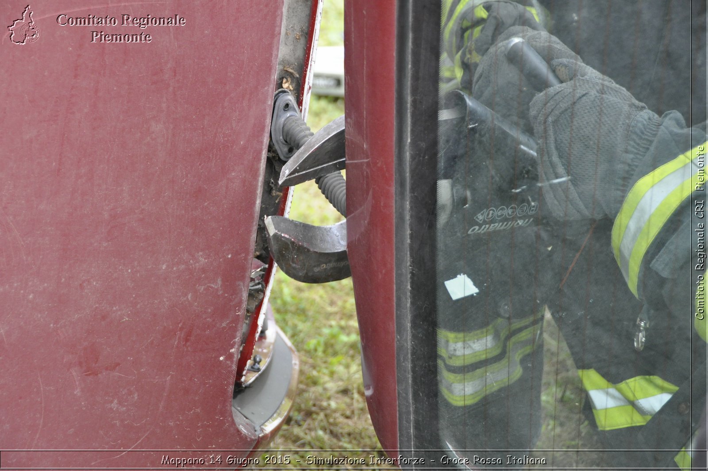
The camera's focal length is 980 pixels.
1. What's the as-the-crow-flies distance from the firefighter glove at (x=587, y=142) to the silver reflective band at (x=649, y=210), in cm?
roughly 8.6 centimeters
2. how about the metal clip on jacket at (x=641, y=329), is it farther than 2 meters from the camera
no
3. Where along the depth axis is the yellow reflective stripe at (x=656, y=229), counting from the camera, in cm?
92.4 centimeters, roughly.
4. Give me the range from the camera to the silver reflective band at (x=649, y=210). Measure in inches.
36.3 inches.
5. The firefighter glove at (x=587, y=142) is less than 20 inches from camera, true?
no
